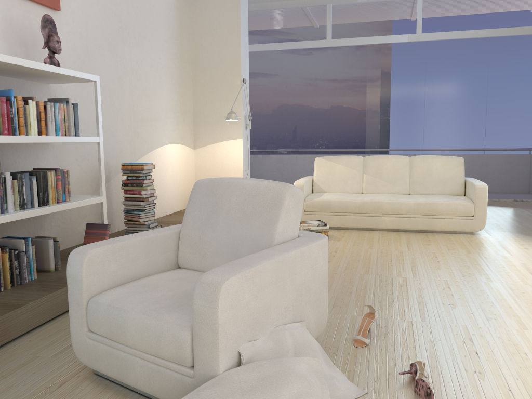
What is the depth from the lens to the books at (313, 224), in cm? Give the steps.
Edge pixels: (300, 224), (326, 223)
Actual span across the line of sight ≈ 29.6 cm
Span in the image = sqrt((326 - 300)^2 + (224 - 223)^2) = 26 px
Focal length ≈ 460 px
Distance = focal length * actual span / span in the image = 460 * 29.6 / 26 = 523.7 cm
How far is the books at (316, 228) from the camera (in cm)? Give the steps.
Edge pixels: (299, 229), (329, 227)
Actual span across the line of sight ≈ 33.3 cm
Span in the image = sqrt((329 - 299)^2 + (229 - 227)^2) = 30 px
Distance = focal length * actual span / span in the image = 460 * 33.3 / 30 = 510.6 cm
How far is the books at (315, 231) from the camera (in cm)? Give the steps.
Edge pixels: (304, 231), (328, 231)
Actual span across the line of sight ≈ 26.6 cm
Span in the image = 328 - 304 = 24 px
Distance = focal length * actual span / span in the image = 460 * 26.6 / 24 = 509.8 cm
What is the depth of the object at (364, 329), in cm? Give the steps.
Edge pixels: (369, 305), (359, 347)
Actual span across the line of sight ≈ 23.3 cm
Span in the image = sqrt((369 - 359)^2 + (347 - 305)^2) = 43 px
Distance = focal length * actual span / span in the image = 460 * 23.3 / 43 = 249.3 cm
